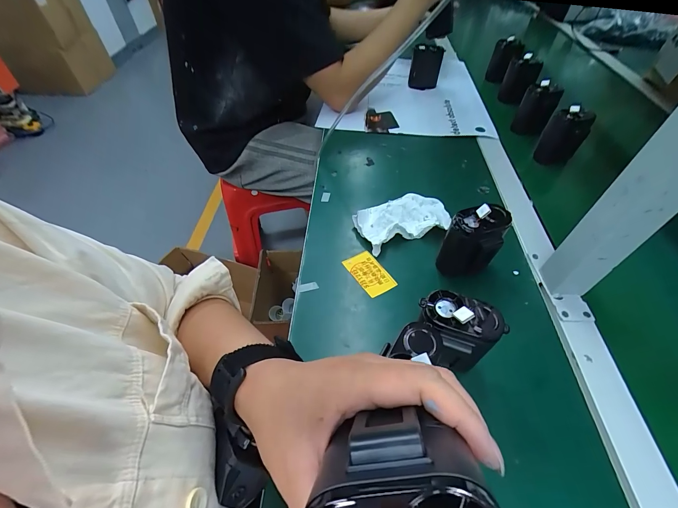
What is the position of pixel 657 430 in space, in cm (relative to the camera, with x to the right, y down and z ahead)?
(33.3, 18.5, 32.6)

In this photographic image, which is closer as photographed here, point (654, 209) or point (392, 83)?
point (654, 209)

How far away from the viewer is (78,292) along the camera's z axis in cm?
18.8

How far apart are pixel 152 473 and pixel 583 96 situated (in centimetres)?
145.4

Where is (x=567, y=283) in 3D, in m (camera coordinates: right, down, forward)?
(0.258, 0.033, 0.351)

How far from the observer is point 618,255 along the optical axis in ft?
1.020

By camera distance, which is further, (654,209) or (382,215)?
(382,215)

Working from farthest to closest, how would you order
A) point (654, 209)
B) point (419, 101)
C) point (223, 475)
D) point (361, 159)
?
1. point (419, 101)
2. point (361, 159)
3. point (654, 209)
4. point (223, 475)

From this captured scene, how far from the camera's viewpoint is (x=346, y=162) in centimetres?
54.4

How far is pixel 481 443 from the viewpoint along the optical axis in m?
0.133

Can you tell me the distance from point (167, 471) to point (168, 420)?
0.025m

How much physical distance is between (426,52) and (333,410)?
0.739m

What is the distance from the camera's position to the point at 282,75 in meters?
0.606

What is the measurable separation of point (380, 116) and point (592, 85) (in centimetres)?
89.8

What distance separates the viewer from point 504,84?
670 millimetres

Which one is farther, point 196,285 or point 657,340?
point 657,340

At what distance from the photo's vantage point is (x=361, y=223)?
42.6 centimetres

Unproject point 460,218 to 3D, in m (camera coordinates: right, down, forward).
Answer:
(0.133, -0.039, 0.341)

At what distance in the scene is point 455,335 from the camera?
263 mm

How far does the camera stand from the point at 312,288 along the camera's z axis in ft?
1.250

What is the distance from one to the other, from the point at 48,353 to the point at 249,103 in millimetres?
635

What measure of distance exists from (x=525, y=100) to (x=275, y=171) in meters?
0.548

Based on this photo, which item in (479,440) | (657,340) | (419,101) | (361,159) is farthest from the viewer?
(419,101)
